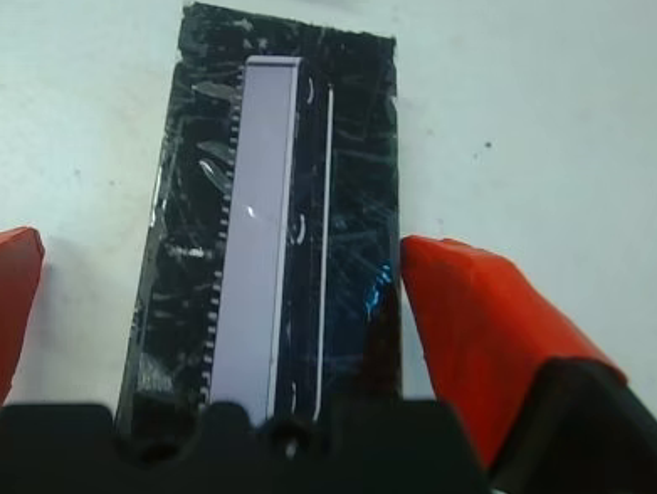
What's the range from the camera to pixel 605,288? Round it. 6 inches
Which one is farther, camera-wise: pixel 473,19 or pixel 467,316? pixel 473,19
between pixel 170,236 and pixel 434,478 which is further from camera pixel 170,236
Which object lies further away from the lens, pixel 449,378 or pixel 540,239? pixel 540,239
